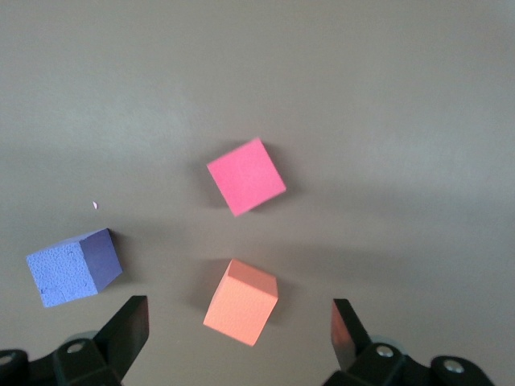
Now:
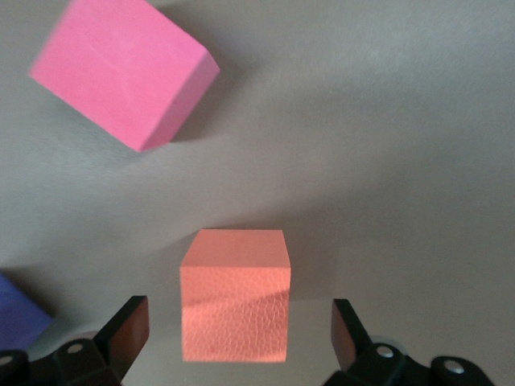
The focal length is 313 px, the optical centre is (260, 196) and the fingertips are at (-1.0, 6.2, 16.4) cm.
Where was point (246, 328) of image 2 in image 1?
[243, 320]
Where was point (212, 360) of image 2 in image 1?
[217, 329]
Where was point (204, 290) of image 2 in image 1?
[232, 292]
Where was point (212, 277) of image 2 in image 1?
[238, 287]
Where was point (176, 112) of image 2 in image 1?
[259, 204]
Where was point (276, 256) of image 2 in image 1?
[271, 289]
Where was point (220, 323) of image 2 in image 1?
[231, 312]
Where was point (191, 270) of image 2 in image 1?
[230, 279]
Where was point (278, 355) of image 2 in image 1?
[251, 340]
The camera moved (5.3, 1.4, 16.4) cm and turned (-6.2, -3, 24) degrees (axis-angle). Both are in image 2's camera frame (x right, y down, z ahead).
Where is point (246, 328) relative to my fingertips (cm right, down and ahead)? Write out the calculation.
Match in image 1: (243, 320)
Lens distortion: small
Without the rotation = (243, 320) rotated by (6.2, 3, -24) degrees = (303, 276)
Shift in x = 303 - 246 = 57 px
Pixels from centre = 303 - 260 = 43 px
Depth = (focal length · move right - pixels from centre · move ahead) / shift = (313 · 5.3 - 43 · 16.4) / 57 = (1658.9 - 705.2) / 57 = 953.7 / 57 = 16.7 cm
Right of the camera = (x - centre x) · depth / focal length = (246 - 260) · 16.7 / 313 = -0.7 cm
Down from the camera = (y - centre y) · depth / focal length = (328 - 196) · 16.7 / 313 = 7.0 cm
Offset = (right, down, depth) - fingertips = (-0.7, 7.0, 16.7) - (-1.0, 6.2, 16.4) = (0.3, 0.8, 0.3) cm
Between the fingers? yes
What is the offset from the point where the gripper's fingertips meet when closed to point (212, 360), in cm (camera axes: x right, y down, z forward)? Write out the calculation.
Match in image 1: (217, 329)
Lens distortion: small
Without the rotation = (217, 329) rotated by (6.2, 3, -24) degrees = (283, 294)
Shift in x = 283 - 212 = 71 px
Pixels from centre = 283 - 260 = 23 px
Depth = (focal length · move right - pixels from centre · move ahead) / shift = (313 · 5.3 - 23 · 16.4) / 71 = (1658.9 - 377.2) / 71 = 1281.7 / 71 = 18.1 cm
Right of the camera = (x - centre x) · depth / focal length = (212 - 260) · 18.1 / 313 = -2.8 cm
Down from the camera = (y - centre y) · depth / focal length = (360 - 196) · 18.1 / 313 = 9.5 cm
Offset = (right, down, depth) - fingertips = (-2.8, 9.5, 18.1) - (-1.0, 6.2, 16.4) = (-1.8, 3.3, 1.7) cm
Between the fingers? no
